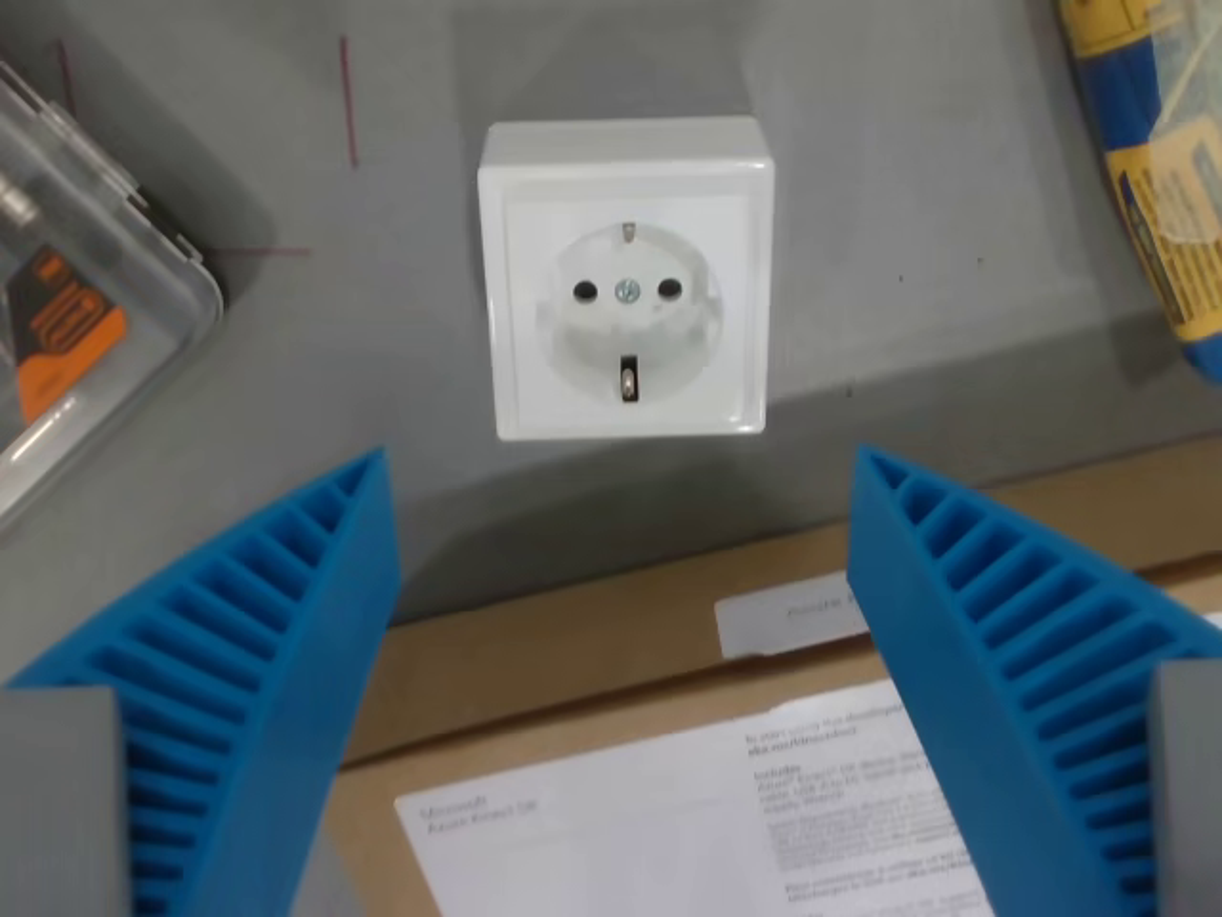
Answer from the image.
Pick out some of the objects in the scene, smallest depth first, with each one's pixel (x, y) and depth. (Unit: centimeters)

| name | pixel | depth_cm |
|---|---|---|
| yellow and blue package | [1150, 71] | 24.7 |
| white power socket | [629, 262] | 25.5 |
| clear plastic case | [100, 297] | 26.9 |
| brown cardboard box | [361, 822] | 28.9 |
| brown cardboard box | [478, 667] | 30.3 |

